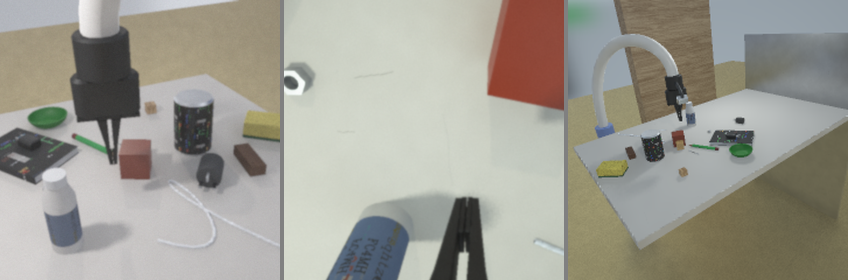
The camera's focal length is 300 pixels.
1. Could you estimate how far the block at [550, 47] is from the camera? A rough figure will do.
0.13 m
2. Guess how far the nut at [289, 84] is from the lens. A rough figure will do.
0.22 m
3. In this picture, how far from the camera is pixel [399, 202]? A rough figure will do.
0.26 m
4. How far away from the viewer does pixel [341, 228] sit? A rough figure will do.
0.29 m
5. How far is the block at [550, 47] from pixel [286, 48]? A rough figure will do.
0.17 m
